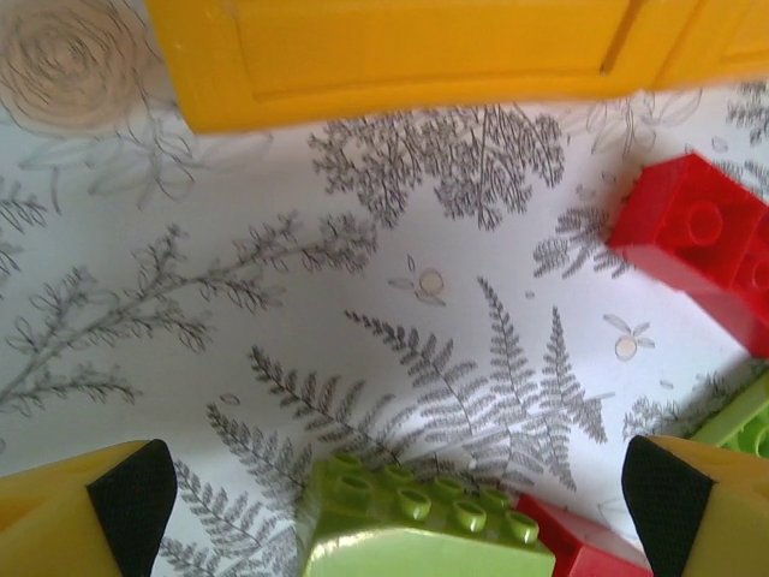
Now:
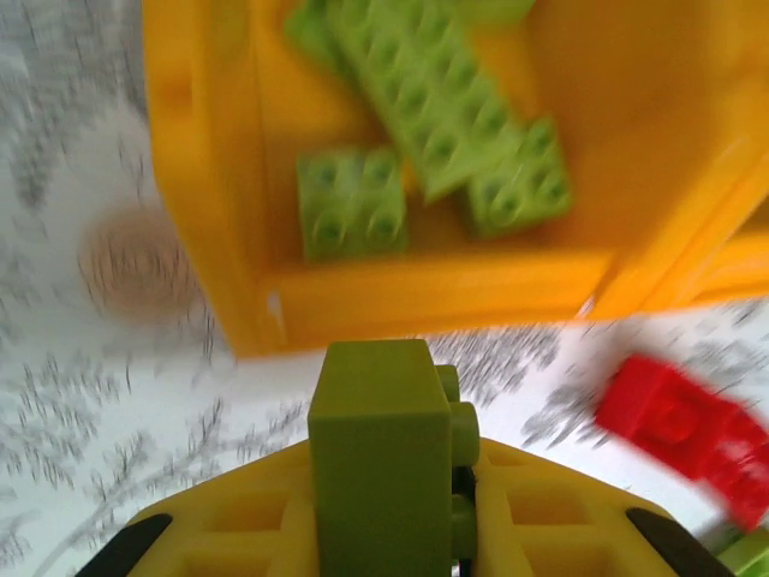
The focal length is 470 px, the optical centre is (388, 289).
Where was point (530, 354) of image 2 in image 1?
[534, 171]
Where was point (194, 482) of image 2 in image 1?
[149, 331]
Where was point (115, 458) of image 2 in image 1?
[46, 304]
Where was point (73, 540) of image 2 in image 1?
[0, 402]
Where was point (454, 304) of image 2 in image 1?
[454, 48]
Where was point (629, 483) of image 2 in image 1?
[646, 323]
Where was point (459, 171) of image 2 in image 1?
out of view
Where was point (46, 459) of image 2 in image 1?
out of view
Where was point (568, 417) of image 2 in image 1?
[581, 244]
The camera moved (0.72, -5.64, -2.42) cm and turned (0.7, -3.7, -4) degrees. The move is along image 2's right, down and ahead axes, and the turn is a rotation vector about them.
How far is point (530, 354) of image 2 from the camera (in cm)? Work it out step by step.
Same point in image 1: (534, 171)
Lens distortion: small
With the camera's turn undone = (534, 171) rotated by (-0.7, 3.7, 4) degrees = (575, 186)
Parallax in y = 186 - 354 = -168 px
Pixels from centre = 186 - 289 = -103 px
Depth = (focal length * move down - pixels from centre * move ahead) / parallax = (470 * (-5.64) - (-103) * (-2.42)) / (-168) = (-2650.8 - 249.26) / (-168) = -2900.06 / (-168) = 17.3 cm
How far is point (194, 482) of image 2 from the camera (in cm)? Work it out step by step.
Same point in image 1: (149, 331)
Lens distortion: small
With the camera's turn undone = (149, 331) rotated by (-0.7, 3.7, 4) degrees = (183, 320)
Parallax in y = 320 - 482 = -162 px
Pixels from centre = 320 - 289 = 31 px
Depth = (focal length * move down - pixels from centre * move ahead) / parallax = (470 * (-5.64) - 31 * (-2.42)) / (-162) = (-2650.8 - (-75.02)) / (-162) = -2575.78 / (-162) = 15.9 cm
